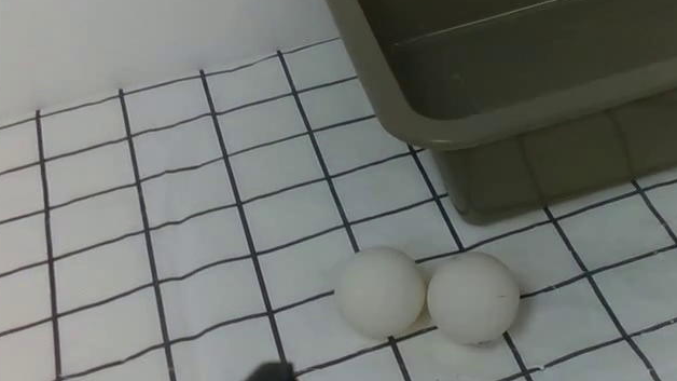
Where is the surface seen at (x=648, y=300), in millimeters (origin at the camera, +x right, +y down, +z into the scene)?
(141, 51, 432)

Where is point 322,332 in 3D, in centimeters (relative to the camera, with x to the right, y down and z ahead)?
(-0.7, 6.6, 45.3)

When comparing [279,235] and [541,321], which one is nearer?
[541,321]

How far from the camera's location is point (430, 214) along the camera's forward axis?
1.631 ft

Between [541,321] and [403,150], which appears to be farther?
[403,150]

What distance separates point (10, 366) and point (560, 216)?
26.8 centimetres

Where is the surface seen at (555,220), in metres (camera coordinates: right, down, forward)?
(0.108, 0.015, 0.478)

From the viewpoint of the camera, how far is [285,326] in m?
0.46

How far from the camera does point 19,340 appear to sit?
1.581 feet

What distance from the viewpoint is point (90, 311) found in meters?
0.49

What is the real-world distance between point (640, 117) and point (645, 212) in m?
0.06

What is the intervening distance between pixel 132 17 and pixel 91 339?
0.20 meters

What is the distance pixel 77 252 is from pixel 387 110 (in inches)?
7.76

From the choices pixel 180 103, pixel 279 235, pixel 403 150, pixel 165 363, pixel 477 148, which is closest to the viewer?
pixel 477 148

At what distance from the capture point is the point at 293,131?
1.845 feet

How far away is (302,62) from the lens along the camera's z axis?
61.0cm

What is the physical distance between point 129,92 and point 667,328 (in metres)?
0.35

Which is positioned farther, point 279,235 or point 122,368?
point 279,235

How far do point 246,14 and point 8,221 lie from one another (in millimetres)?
178

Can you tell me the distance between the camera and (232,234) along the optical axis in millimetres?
510

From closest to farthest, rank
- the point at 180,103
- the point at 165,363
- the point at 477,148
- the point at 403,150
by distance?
the point at 477,148 < the point at 165,363 < the point at 403,150 < the point at 180,103

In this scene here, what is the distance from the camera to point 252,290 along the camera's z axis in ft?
1.57

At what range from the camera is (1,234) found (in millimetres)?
539
